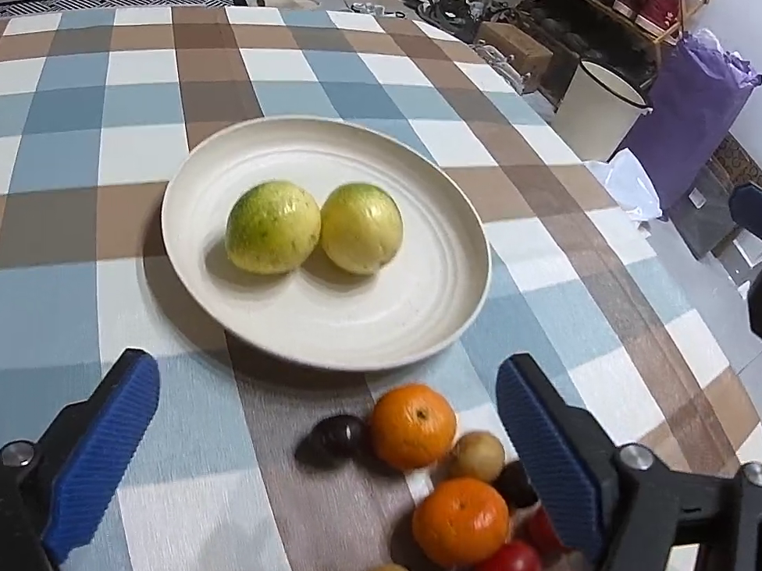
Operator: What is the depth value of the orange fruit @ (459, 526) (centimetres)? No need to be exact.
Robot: 16
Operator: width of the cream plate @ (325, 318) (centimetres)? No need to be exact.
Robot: 19
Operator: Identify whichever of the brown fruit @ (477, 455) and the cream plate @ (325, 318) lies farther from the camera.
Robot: cream plate
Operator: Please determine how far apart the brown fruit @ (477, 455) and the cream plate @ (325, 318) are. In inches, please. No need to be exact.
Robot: 4
